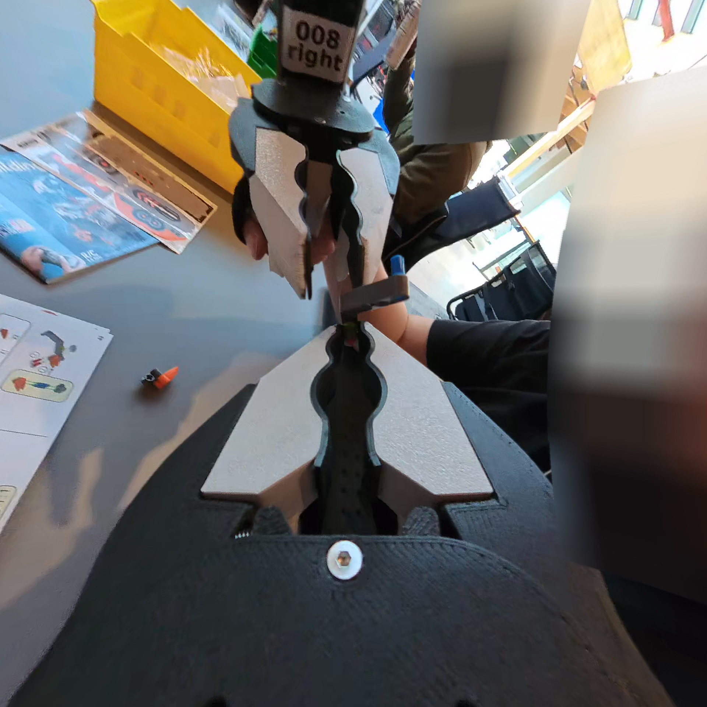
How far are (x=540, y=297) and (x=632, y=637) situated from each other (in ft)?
5.457

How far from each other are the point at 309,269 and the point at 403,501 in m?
0.093

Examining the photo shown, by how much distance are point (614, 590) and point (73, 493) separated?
1.323 ft

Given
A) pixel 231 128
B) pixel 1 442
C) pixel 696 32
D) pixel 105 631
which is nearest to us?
pixel 105 631

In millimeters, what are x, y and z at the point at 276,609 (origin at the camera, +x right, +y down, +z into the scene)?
(-12, 39, 45)

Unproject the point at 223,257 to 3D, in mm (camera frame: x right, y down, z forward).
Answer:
(-177, -131, 404)

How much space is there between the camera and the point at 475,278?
4749mm

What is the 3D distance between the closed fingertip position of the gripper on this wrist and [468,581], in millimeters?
118

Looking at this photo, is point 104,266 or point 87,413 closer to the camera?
point 87,413

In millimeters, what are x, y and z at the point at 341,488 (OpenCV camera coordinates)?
(-14, 154, 339)

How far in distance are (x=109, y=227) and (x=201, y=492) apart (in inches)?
14.53

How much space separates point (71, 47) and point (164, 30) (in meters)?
0.137

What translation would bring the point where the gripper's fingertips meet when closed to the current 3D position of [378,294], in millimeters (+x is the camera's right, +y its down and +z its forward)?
(10, -8, -41)

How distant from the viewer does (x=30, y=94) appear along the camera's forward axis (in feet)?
1.056

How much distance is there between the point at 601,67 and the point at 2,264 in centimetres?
744.3

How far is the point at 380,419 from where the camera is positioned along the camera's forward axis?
0.082m

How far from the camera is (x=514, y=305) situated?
1733 mm

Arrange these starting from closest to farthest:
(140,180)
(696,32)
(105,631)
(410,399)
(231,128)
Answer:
(105,631) → (410,399) → (231,128) → (140,180) → (696,32)

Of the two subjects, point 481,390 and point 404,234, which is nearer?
point 481,390

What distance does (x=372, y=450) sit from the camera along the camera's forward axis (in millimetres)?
74

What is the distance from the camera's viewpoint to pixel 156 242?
0.343 metres

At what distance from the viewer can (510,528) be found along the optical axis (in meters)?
0.058

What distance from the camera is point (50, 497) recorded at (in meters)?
0.199

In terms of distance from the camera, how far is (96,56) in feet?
1.117

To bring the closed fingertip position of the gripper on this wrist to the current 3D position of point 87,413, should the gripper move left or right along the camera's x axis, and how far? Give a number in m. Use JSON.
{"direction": "left", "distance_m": 0.207}

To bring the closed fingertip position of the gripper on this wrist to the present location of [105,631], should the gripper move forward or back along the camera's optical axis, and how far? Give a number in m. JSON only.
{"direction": "back", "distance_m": 0.110}

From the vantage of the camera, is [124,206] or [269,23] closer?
[124,206]
